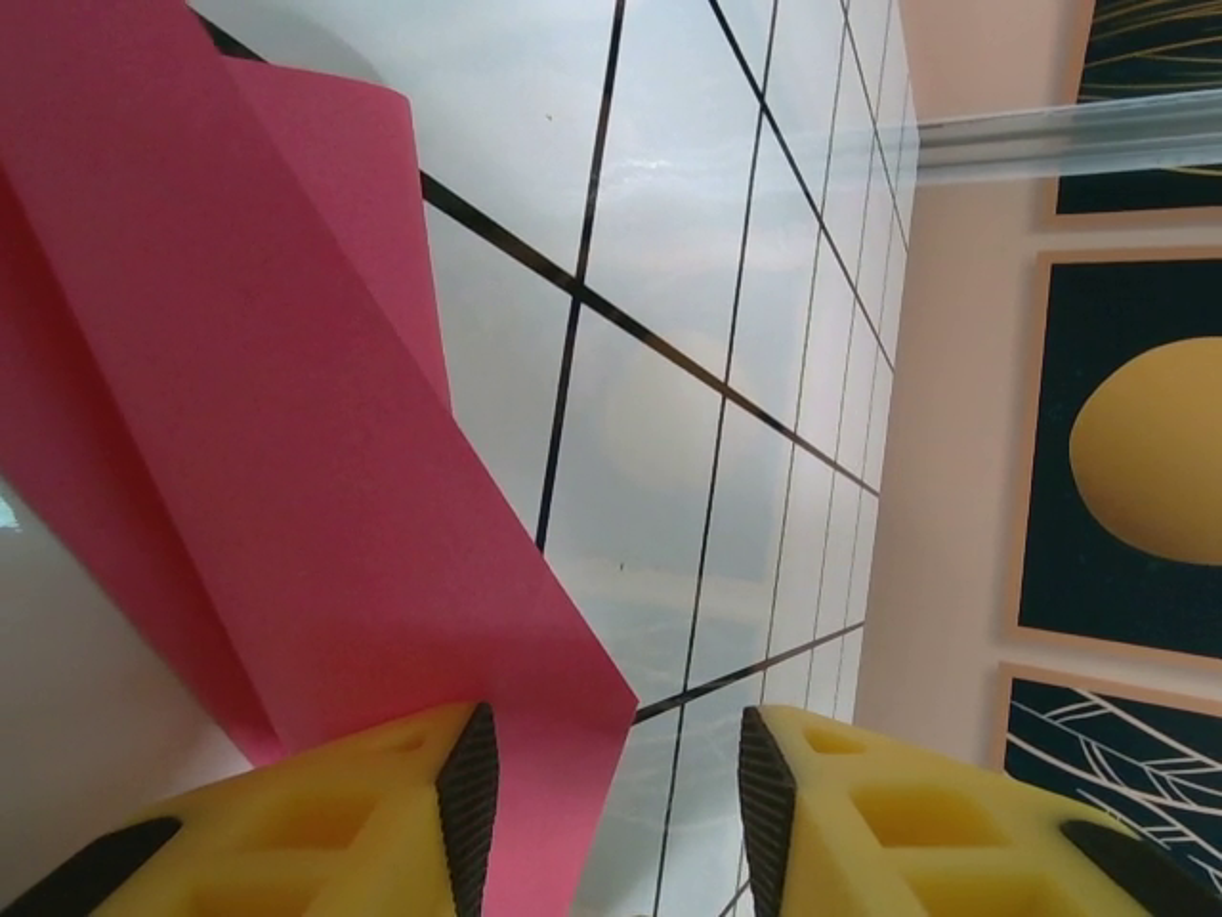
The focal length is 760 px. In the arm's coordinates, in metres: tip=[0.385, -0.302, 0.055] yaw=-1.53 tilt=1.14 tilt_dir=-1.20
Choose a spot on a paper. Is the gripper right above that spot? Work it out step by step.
Paper: at (247, 440)
Going straight down, the gripper lands at: (354, 670)
Gap right in the picture ≈ -0.021 m
Gap up in the picture ≈ 0.038 m
Picture right, in the arm's axes = (cos(yaw), sin(yaw)) = (cos(-1.53), sin(-1.53)) = (0.041, -0.999)
Picture up, in the arm's axes = (-sin(yaw), cos(yaw)) = (0.999, 0.041)
Move = gap right * picture right + gap up * picture up = -0.021 * (0.041, -0.999) + 0.038 * (0.999, 0.041) = (0.037, 0.023) m
Goal = tip + move = (0.385, -0.302) + (0.037, 0.023) = (0.422, -0.279) m
Distance to move = sqrt(0.037^2 + 0.023^2) = 0.044 m
Lined up (within 0.02 m)? 0.044 >= 0.02, so no
